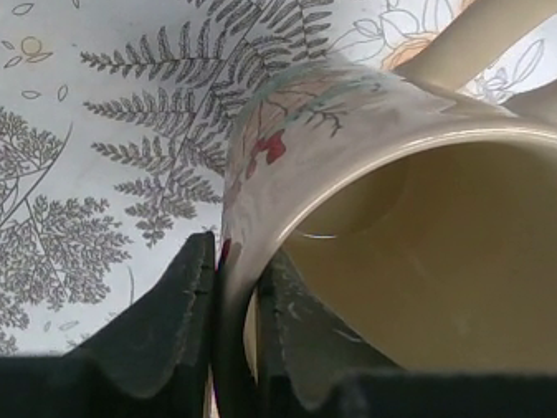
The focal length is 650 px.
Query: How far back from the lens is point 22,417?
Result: approximately 1.5 inches
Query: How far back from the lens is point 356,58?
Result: approximately 10.4 inches
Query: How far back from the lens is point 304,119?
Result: approximately 5.8 inches
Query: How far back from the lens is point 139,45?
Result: approximately 9.6 inches
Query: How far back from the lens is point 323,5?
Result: approximately 9.9 inches
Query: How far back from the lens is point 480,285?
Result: approximately 7.1 inches
